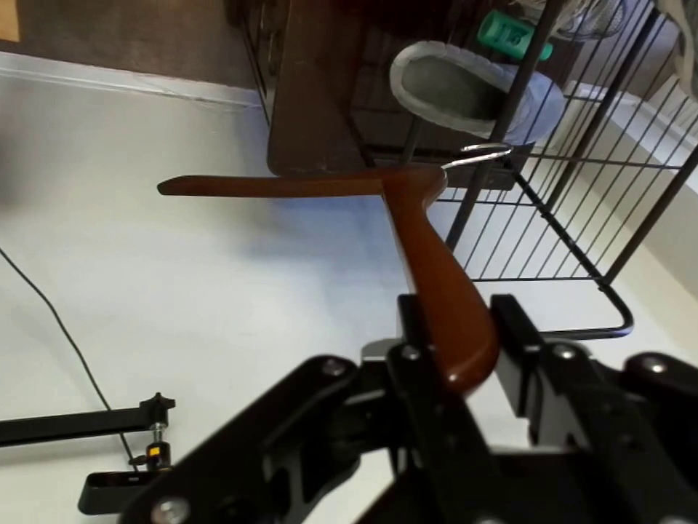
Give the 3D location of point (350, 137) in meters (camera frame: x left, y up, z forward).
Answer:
(-0.002, 0.205, 0.882)

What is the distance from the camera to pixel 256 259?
1.09 m

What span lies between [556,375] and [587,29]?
0.62 meters

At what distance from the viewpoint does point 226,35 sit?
4.805 ft

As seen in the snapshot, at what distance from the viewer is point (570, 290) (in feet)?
4.34

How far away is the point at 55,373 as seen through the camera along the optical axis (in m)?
0.80

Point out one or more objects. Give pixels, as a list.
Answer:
- brown hanger (418, 210)

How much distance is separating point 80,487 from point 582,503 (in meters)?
0.76

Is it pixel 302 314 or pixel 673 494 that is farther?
pixel 302 314

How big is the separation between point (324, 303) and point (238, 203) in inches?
13.34

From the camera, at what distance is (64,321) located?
0.87 meters

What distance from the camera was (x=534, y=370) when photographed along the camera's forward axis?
0.13m

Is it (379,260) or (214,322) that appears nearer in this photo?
(214,322)

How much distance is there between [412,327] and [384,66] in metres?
0.74

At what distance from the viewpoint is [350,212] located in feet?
4.26

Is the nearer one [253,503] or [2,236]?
[253,503]

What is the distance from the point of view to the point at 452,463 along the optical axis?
0.274ft

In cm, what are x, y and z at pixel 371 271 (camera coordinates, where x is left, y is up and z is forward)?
(-4.8, -2.1, 115.5)
